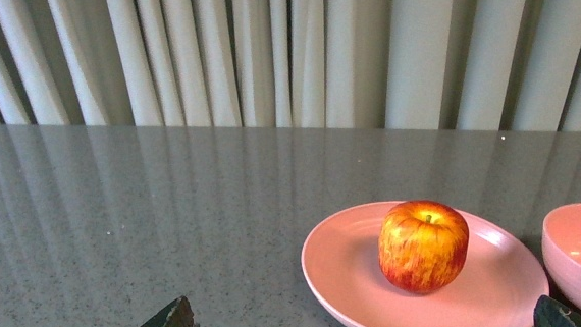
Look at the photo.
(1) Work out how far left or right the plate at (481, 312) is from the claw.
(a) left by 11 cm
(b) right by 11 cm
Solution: (b) right by 11 cm
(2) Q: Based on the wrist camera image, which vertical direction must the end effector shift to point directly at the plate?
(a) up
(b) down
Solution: (b) down
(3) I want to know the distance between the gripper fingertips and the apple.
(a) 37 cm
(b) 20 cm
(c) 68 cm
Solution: (b) 20 cm
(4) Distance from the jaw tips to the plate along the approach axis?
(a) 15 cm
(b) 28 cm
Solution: (a) 15 cm
